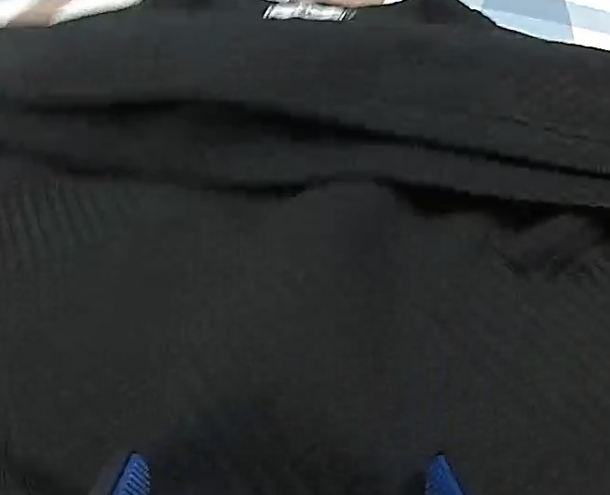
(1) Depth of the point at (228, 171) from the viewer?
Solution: Roughly 20.2 centimetres.
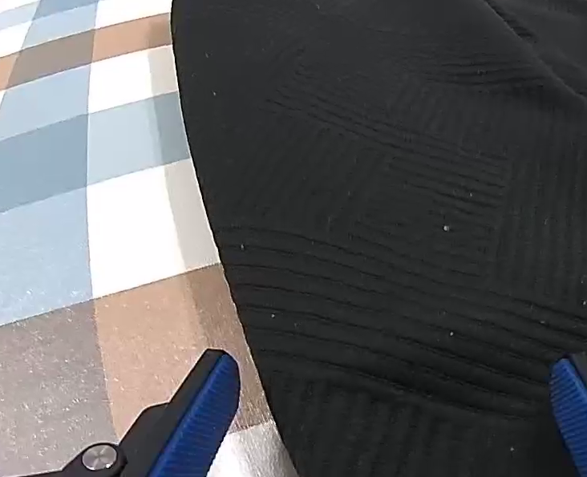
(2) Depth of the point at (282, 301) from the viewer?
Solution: Roughly 16.2 centimetres.
